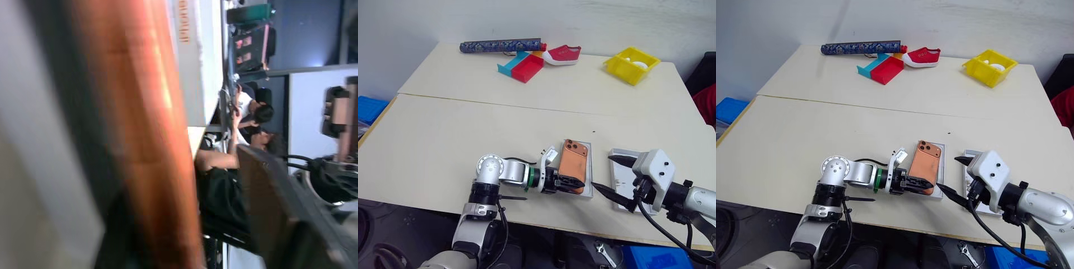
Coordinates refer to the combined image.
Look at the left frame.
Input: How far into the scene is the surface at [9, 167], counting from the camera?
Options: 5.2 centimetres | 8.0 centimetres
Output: 8.0 centimetres
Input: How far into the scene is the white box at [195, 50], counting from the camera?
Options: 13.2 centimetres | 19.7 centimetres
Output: 19.7 centimetres
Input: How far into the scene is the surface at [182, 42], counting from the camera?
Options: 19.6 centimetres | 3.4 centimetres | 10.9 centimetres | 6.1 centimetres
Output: 19.6 centimetres
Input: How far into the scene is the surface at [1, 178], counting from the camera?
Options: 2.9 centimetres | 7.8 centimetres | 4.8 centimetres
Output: 7.8 centimetres
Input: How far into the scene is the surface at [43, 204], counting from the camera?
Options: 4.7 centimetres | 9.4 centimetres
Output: 9.4 centimetres
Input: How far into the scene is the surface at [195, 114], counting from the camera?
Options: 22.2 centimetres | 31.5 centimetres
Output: 22.2 centimetres
